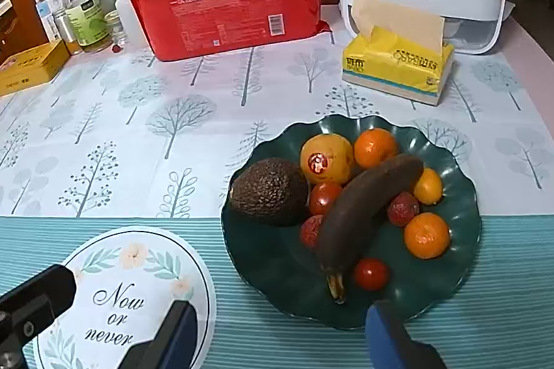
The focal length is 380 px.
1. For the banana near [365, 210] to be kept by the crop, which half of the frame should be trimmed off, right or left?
left
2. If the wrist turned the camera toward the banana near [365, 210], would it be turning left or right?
right
